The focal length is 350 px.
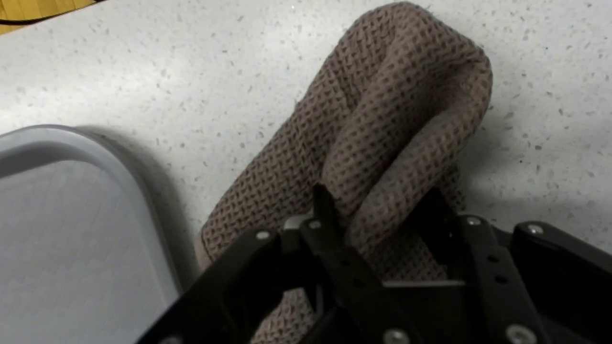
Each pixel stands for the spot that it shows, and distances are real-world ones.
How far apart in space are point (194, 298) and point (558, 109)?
18.4cm

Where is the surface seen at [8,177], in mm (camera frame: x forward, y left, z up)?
(208, 179, -6)

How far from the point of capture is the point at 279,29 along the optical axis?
0.18 m

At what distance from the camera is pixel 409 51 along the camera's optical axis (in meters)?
0.14

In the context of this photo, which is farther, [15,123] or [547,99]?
[15,123]

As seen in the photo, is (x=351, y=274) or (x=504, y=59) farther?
(x=504, y=59)

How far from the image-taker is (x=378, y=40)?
151mm

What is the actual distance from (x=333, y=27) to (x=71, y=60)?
0.484ft

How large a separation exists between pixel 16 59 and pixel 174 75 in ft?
0.31

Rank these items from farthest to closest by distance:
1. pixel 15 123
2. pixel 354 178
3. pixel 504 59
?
pixel 15 123, pixel 504 59, pixel 354 178

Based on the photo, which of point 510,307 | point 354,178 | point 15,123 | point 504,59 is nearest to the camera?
point 510,307

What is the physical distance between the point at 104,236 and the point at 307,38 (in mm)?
164

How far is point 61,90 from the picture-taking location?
19.9cm

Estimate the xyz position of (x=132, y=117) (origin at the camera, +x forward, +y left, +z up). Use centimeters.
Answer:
(19.7, 10.0, 2.8)

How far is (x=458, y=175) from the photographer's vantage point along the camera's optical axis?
0.568 feet

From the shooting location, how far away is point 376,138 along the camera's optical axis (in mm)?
145

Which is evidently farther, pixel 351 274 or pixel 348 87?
pixel 348 87

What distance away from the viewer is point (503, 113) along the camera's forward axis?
175 mm

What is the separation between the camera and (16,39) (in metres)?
0.20

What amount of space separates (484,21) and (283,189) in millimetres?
127

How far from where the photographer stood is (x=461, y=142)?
0.460 ft

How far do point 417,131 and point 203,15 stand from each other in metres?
0.13

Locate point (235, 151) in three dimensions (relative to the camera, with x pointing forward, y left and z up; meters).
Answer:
(0.193, 0.041, 0.009)
